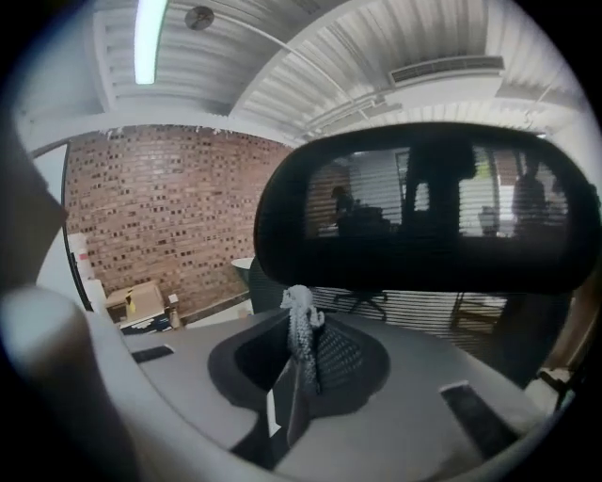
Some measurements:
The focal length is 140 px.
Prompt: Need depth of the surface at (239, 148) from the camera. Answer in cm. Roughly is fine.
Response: 162 cm

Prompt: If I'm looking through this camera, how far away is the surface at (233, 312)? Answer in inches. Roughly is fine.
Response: 62 in

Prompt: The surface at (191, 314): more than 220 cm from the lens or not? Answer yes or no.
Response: no

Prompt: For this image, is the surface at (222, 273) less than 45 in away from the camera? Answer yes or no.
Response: no

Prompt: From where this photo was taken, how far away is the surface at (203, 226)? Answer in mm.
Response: 1424 mm

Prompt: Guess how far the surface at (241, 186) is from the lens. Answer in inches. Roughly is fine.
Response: 67 in

